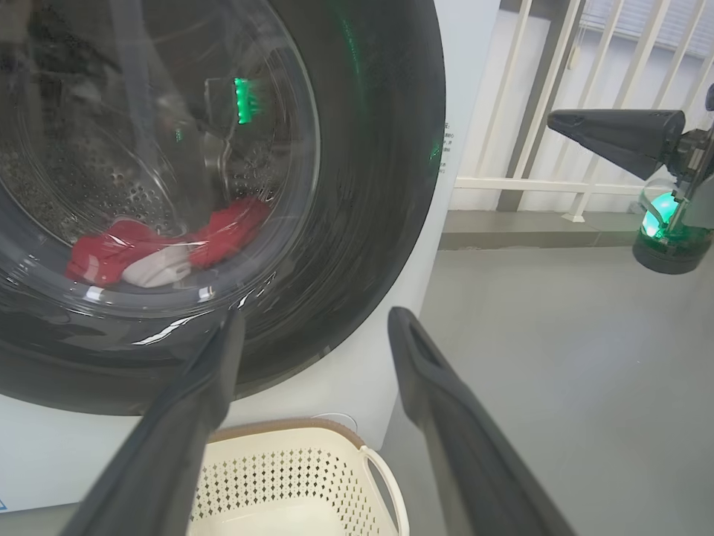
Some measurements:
How much is the distance from the point at 223,461 to the point at 537,95?
A. 76 cm B. 236 cm C. 134 cm
Answer: C
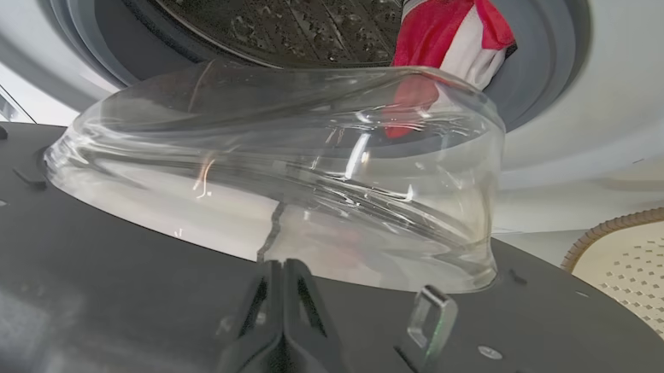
How much is the distance from the point at 650,185 to the white boxy washing machine located at 619,26?
A. 9 cm B. 22 cm C. 14 cm
Answer: B
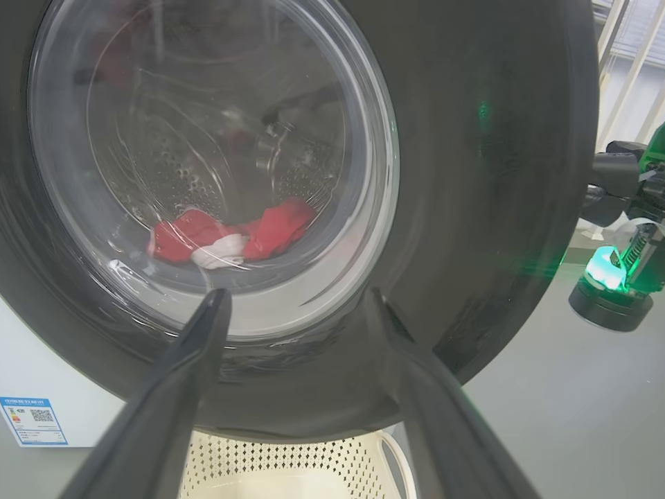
How much is the distance from the point at 73,437 to the point at 3,70?
A. 28 cm B. 51 cm C. 160 cm D. 90 cm
Answer: B
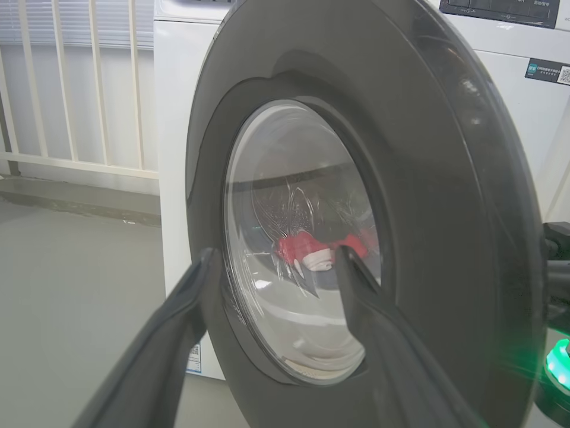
How much is the distance from the point at 73,256 to the point at 111,214?
A. 31 cm B. 22 cm C. 45 cm D. 15 cm
Answer: A
